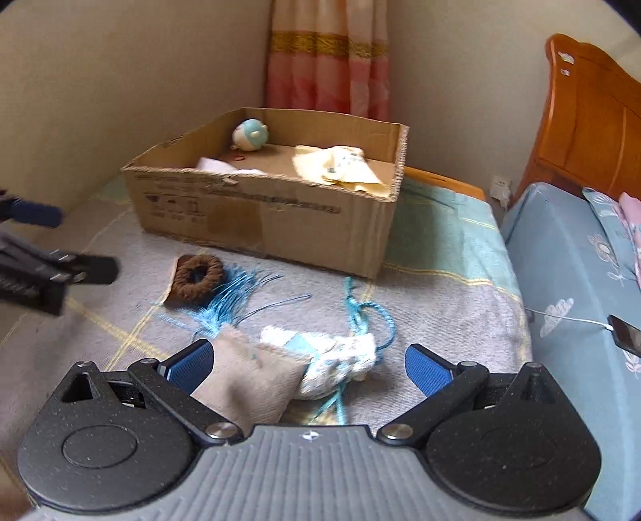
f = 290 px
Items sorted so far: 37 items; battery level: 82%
Query: How far into the scene is the beige pouch at (x=248, y=381), counting from the camera, in centimetres?
Result: approximately 16.0 centimeters
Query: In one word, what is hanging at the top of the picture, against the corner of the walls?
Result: Curtain
Query: What is the distance between the camera and the grey blanket at (x=441, y=313), in centimetres?
Result: approximately 22.0 centimeters
Query: Report the depth value at the spot at (x=460, y=318). Measure in centimetres.
Result: approximately 21.5 centimeters
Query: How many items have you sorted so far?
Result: 37 items
Query: Is the spot at (x=520, y=250) set back farther from the camera than the spot at (x=357, y=237)? Answer yes or no.
Result: yes
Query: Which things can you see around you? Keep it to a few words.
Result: Cardboard box, ball, scrunchie, pouch, cords, cloth, curtain, beds, phone
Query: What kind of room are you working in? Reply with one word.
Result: Bedroom
